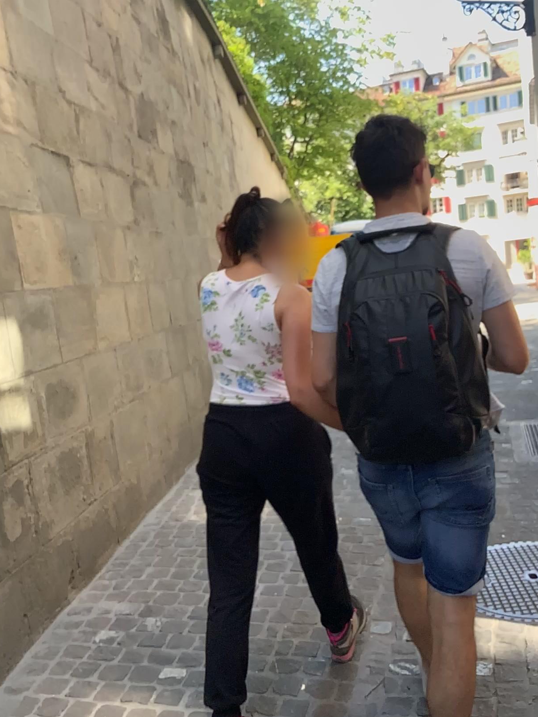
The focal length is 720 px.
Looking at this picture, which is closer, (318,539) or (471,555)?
(471,555)

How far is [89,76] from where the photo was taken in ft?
13.7

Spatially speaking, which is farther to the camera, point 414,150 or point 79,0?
point 79,0

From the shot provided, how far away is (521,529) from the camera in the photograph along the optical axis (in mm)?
3679

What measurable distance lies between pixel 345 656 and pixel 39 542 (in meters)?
1.32

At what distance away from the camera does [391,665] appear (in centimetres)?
254

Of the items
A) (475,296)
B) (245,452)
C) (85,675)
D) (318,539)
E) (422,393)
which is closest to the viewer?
(422,393)

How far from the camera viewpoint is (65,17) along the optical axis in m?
3.94

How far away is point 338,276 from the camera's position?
1743mm

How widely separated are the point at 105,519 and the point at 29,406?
944 millimetres

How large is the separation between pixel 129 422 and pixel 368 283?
2864mm

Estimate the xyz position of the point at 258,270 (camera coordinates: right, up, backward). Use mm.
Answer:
(-30, 264, -2127)

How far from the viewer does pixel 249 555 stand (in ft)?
7.07

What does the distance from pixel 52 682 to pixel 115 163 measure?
2.98m

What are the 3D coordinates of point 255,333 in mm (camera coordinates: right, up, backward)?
(-39, 73, -2048)

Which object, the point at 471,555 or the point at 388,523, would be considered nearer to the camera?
the point at 471,555

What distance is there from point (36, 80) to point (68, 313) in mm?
1135

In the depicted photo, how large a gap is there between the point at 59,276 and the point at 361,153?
204 cm

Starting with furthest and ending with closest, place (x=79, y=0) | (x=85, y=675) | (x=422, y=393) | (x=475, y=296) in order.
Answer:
(x=79, y=0) → (x=85, y=675) → (x=475, y=296) → (x=422, y=393)

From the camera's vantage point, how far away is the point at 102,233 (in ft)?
13.3

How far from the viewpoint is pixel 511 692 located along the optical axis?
229 centimetres

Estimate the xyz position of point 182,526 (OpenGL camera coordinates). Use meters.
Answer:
(-0.48, -0.93, -4.00)

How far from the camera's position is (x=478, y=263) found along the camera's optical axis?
172 cm
